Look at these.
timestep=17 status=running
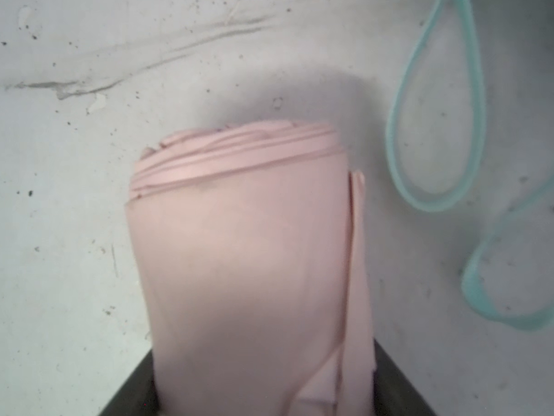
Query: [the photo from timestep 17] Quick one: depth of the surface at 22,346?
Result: 0.134 m
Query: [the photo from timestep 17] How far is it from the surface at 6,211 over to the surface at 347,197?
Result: 0.149 m
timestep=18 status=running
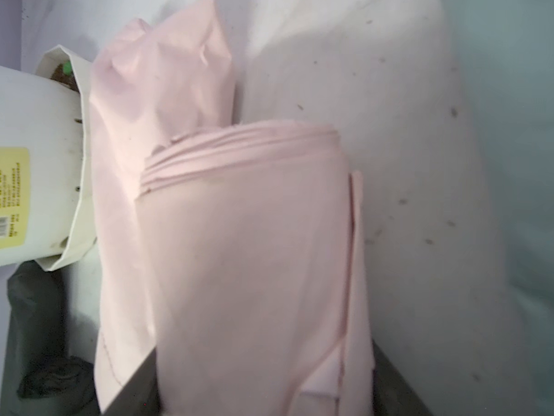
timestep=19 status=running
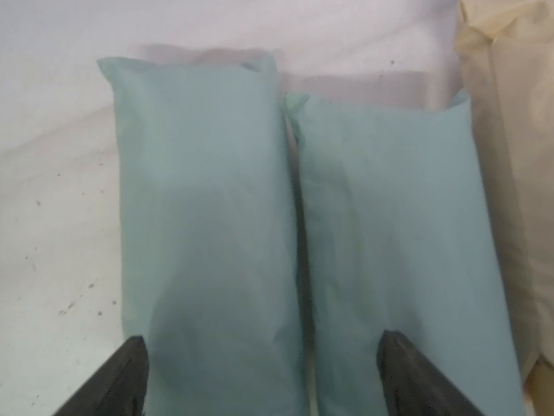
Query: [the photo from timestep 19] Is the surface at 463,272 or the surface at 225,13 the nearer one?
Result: The surface at 463,272
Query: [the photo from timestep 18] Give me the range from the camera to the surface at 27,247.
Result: 0.213 m
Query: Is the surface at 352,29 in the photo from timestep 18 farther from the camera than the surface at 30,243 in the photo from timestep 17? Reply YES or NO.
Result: NO
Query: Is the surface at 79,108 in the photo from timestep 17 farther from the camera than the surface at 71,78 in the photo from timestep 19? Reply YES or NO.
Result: NO
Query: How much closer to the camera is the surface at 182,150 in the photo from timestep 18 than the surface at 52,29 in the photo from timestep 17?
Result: 0.045 m
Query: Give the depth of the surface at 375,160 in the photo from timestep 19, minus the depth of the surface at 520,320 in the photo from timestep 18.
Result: 0.036 m
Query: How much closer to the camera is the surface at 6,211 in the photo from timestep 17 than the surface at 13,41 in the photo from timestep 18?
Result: 0.247 m
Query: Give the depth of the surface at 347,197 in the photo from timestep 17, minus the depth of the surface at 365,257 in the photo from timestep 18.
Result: -0.029 m
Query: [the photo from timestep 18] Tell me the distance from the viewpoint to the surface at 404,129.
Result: 0.092 m
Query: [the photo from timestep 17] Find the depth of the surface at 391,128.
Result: 0.102 m
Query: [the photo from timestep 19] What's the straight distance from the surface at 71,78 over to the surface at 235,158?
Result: 0.116 m
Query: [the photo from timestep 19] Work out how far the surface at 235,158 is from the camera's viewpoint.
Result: 0.122 m
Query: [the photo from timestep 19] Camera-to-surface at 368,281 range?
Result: 0.110 m
